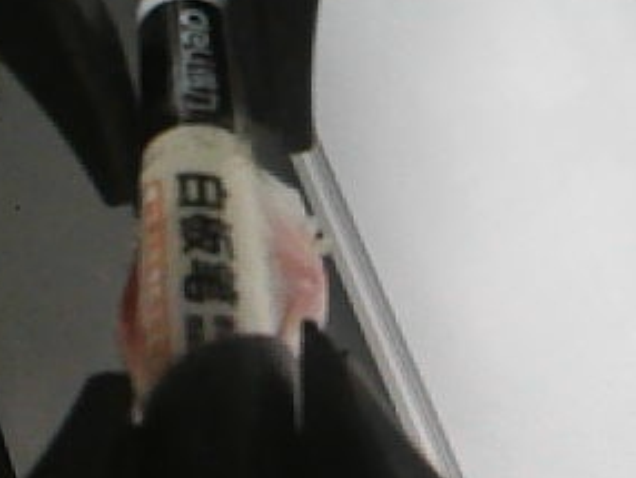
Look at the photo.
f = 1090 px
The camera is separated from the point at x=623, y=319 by 35 centimeters.
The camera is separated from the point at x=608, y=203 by 35 centimeters.
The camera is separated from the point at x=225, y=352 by 11 centimeters.
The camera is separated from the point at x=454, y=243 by 39 centimeters.
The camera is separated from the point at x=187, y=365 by 11 centimeters.
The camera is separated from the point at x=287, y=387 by 11 centimeters.
